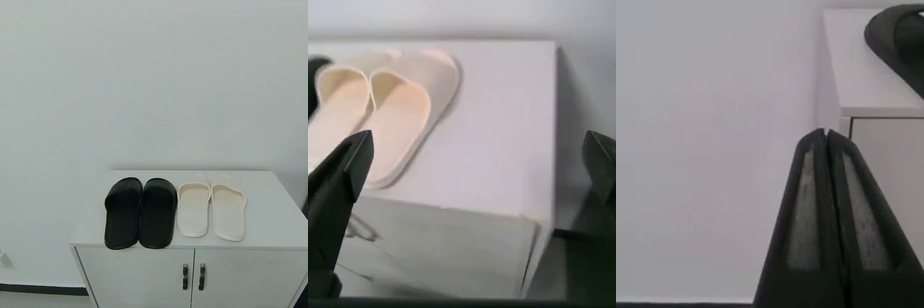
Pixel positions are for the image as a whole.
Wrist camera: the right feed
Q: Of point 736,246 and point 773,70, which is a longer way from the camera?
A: point 736,246
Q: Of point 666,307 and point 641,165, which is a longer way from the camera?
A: point 666,307
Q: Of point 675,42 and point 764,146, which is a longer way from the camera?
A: point 764,146
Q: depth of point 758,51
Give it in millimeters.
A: 511
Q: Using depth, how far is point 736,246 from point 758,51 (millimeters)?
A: 350
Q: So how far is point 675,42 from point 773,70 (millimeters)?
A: 124
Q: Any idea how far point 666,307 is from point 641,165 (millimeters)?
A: 339
